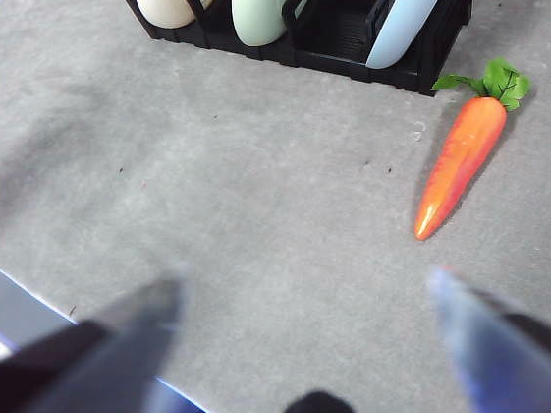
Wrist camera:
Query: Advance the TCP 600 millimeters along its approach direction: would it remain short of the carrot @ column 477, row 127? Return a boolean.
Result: false
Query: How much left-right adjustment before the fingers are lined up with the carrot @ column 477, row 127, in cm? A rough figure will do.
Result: right: 14 centimeters
